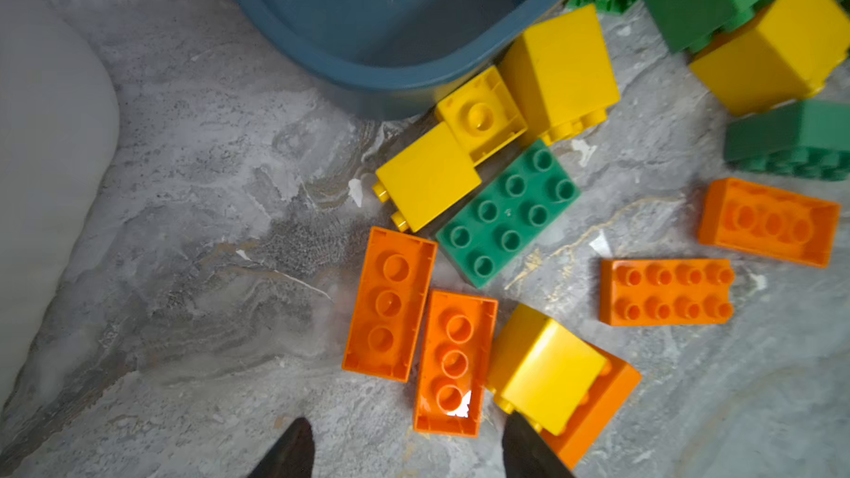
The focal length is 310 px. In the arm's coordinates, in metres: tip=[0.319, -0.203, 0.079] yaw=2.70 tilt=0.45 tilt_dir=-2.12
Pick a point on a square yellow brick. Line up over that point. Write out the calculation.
Square yellow brick: pixel (545, 367)
Going straight down, the gripper lands at: (397, 366)
Error right in the image: about 0.065 m
Error up in the image: about 0.004 m
Image right, in the arm's axes = (cos(yaw), sin(yaw)) = (cos(2.70), sin(2.70)) = (-0.904, 0.427)
Image up, in the arm's axes = (-sin(yaw), cos(yaw)) = (-0.427, -0.904)
Move = error right * image right + error up * image up = 0.065 * (-0.904, 0.427) + 0.004 * (-0.427, -0.904) = (-0.060, 0.024) m
Goal = tip + move = (0.319, -0.203) + (-0.060, 0.024) = (0.259, -0.179) m
Distance to move = sqrt((-0.060)^2 + 0.024^2) = 0.065 m
Lined up before moving (within 0.02 m)? 0.065 >= 0.02, so no
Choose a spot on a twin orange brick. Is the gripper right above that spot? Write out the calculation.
Twin orange brick: pixel (388, 304)
Going straight down, the gripper lands at: (397, 366)
Error right in the image: about -0.004 m
Error up in the image: about 0.027 m
Image right, in the arm's axes = (cos(yaw), sin(yaw)) = (cos(2.70), sin(2.70)) = (-0.904, 0.427)
Image up, in the arm's axes = (-sin(yaw), cos(yaw)) = (-0.427, -0.904)
Move = error right * image right + error up * image up = -0.004 * (-0.904, 0.427) + 0.027 * (-0.427, -0.904) = (-0.008, -0.026) m
Goal = tip + move = (0.319, -0.203) + (-0.008, -0.026) = (0.311, -0.229) m
Distance to move = sqrt((-0.008)^2 + (-0.026)^2) = 0.027 m
Lined up (within 0.02 m)? 0.027 >= 0.02, so no
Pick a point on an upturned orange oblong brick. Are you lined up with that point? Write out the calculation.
Upturned orange oblong brick: pixel (455, 362)
Going straight down, the gripper lands at: (397, 366)
Error right in the image: about 0.029 m
Error up in the image: about -0.001 m
Image right, in the arm's axes = (cos(yaw), sin(yaw)) = (cos(2.70), sin(2.70)) = (-0.904, 0.427)
Image up, in the arm's axes = (-sin(yaw), cos(yaw)) = (-0.427, -0.904)
Move = error right * image right + error up * image up = 0.029 * (-0.904, 0.427) + (-0.001) * (-0.427, -0.904) = (-0.026, 0.013) m
Goal = tip + move = (0.319, -0.203) + (-0.026, 0.013) = (0.293, -0.190) m
Distance to move = sqrt((-0.026)^2 + 0.013^2) = 0.029 m
Lined up (within 0.02 m)? 0.029 >= 0.02, so no
